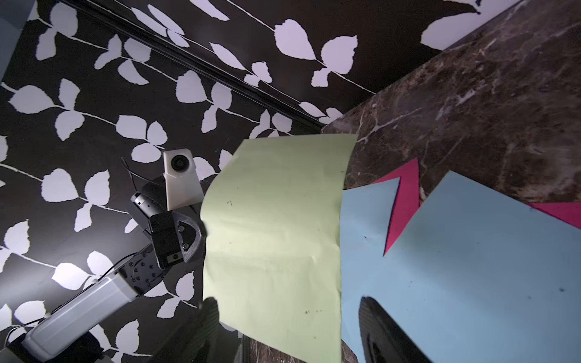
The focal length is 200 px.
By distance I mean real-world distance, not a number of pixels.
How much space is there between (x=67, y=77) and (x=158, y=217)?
69.9 centimetres

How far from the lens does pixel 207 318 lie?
78mm

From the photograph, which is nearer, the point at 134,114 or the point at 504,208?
the point at 504,208

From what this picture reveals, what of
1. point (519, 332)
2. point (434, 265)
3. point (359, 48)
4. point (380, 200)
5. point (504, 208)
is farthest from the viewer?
point (359, 48)

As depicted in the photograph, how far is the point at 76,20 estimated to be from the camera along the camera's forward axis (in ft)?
2.00

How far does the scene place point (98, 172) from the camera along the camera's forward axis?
0.64 meters

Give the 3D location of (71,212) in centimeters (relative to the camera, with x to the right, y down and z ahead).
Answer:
(-66.5, 7.4, 62.5)

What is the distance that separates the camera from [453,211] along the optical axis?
0.19m

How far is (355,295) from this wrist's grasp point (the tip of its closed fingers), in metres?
0.22

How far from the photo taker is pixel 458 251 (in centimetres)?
17.6

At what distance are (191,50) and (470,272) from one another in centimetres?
78.5

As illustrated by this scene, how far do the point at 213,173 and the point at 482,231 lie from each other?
0.69 metres

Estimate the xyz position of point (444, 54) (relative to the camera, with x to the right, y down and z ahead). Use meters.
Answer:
(0.213, -0.167, 0.276)

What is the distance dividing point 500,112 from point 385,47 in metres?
0.23

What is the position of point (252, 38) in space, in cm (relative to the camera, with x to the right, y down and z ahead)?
(-7.9, -31.2, 46.2)

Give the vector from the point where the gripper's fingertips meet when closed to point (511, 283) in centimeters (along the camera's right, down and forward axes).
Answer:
(15.3, 1.1, 4.4)

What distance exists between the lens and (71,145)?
0.62 meters

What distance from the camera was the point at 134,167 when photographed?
0.65m

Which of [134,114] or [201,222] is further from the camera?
[134,114]

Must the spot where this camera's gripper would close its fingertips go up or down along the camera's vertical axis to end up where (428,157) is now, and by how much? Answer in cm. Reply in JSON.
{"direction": "up", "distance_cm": 8.3}

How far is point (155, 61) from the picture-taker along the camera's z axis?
25.75 inches

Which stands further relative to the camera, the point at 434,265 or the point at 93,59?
the point at 93,59

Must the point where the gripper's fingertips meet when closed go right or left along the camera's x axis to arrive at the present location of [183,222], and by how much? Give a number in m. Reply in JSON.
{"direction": "left", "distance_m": 0.123}

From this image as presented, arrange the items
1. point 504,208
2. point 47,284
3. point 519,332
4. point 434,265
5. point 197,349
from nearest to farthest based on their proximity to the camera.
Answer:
point 197,349 < point 519,332 < point 504,208 < point 434,265 < point 47,284

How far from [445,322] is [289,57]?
0.51 metres

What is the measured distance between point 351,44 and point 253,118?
0.43m

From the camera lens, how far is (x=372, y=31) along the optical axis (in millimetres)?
324
